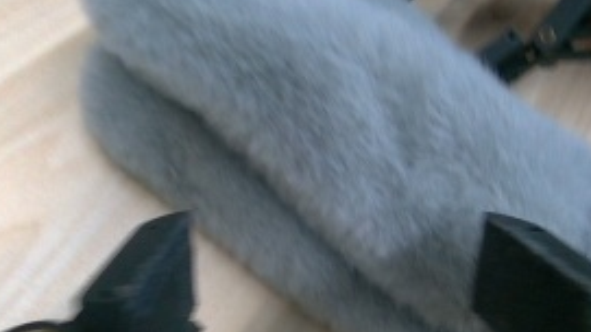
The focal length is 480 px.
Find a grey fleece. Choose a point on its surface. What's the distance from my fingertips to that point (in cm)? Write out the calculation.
Where the fingertips would meet: at (334, 247), depth ~ 11.4 cm
Grey fleece: at (293, 105), depth ~ 12.8 cm
Ahead = object depth - fingertip depth = 12.8 - 11.4 = 1.4 cm
Right of the fingertips ~ -1.0 cm
Down from the fingertips ~ -3.7 cm
Straight-line distance = sqrt(ahead**2 + right**2 + down**2) = sqrt(1.4**2 + (-1.0)**2 + (-3.7)**2) = 4.1 cm
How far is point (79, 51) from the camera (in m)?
0.199
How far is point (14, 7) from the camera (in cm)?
20.2
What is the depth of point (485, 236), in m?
0.094
